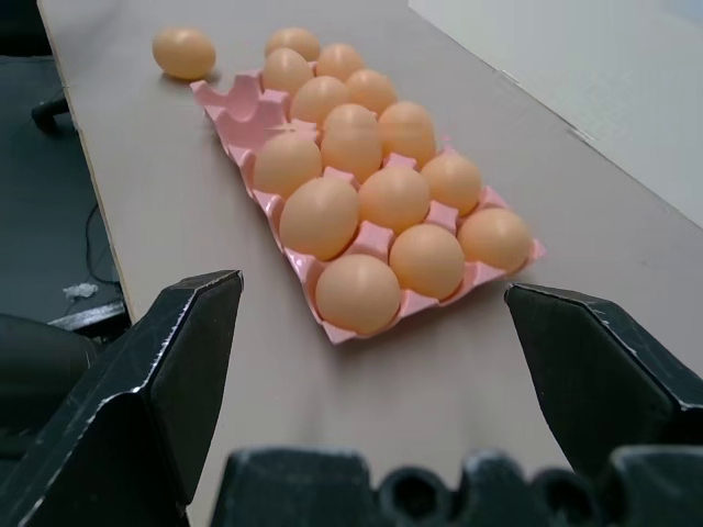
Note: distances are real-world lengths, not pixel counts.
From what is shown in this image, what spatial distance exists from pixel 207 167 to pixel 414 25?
1.106 feet

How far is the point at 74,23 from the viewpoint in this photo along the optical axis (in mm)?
435

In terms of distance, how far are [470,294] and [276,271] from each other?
0.11 meters

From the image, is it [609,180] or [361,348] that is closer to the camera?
[361,348]

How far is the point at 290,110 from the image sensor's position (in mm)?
302

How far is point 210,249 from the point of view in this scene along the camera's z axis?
0.26m

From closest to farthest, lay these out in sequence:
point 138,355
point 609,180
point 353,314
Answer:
point 138,355
point 353,314
point 609,180

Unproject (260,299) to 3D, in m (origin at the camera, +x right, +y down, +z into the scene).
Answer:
(-0.047, 0.020, 0.239)

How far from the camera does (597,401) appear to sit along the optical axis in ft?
0.23

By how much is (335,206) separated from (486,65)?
1.055ft

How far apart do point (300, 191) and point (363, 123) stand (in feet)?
0.24

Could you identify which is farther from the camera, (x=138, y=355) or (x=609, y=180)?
(x=609, y=180)

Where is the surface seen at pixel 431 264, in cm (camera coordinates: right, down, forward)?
(4.2, 0.1, 21.4)

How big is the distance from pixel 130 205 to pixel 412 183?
0.18m

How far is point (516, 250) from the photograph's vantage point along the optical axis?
0.23m

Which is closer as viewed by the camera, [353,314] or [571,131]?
[353,314]

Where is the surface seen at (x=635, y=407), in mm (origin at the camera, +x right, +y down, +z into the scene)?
(42, 21, 63)

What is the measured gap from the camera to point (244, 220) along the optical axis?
27.9 cm

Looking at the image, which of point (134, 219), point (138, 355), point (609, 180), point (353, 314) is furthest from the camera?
point (609, 180)

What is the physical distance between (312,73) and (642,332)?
326 mm

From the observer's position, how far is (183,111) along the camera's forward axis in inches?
13.90

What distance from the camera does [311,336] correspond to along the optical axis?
224 mm

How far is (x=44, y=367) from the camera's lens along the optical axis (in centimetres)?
35.4
